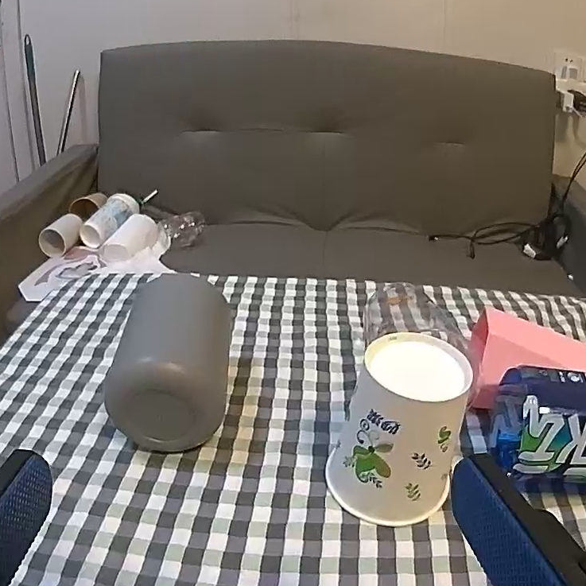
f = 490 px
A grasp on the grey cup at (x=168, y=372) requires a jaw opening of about 0.064 meters.
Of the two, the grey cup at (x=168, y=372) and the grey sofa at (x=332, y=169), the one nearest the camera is the grey cup.
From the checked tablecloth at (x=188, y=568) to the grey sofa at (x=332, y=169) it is 1.029 meters.
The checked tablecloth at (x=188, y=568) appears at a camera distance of 0.212 meters.
